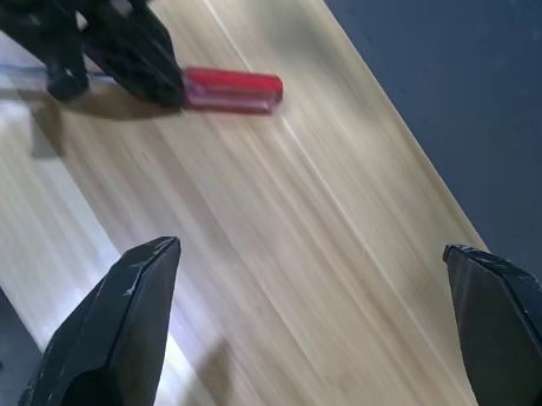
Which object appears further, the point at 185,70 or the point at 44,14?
the point at 185,70

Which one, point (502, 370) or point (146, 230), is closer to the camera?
point (502, 370)

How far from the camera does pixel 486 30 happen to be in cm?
28.7

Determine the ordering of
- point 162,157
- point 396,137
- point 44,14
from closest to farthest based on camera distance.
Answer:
point 44,14, point 162,157, point 396,137

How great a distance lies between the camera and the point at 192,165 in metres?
0.27

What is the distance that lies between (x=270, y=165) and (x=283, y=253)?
0.06 meters

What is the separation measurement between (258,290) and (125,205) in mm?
85

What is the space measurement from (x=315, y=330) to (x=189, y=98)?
0.15 m

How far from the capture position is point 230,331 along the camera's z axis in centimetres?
24.2

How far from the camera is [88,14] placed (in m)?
0.21

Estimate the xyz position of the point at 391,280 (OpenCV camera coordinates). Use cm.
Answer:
(7.7, 4.9, 29.2)

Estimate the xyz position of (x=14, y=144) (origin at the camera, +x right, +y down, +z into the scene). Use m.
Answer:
(-0.130, -0.030, 0.239)

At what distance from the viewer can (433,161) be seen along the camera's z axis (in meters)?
0.35

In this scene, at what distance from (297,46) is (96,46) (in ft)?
0.52

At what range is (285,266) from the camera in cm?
26.9

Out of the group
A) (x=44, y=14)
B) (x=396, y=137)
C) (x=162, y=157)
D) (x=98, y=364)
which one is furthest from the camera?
(x=396, y=137)

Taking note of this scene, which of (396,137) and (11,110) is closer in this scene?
(11,110)

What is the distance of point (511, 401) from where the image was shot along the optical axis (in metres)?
0.09

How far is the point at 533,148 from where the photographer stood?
11.56 inches

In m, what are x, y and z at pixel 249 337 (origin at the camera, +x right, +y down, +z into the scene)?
(-0.011, 0.071, 0.245)

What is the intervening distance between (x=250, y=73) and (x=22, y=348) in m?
0.57

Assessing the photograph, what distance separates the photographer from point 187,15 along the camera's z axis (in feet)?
1.03
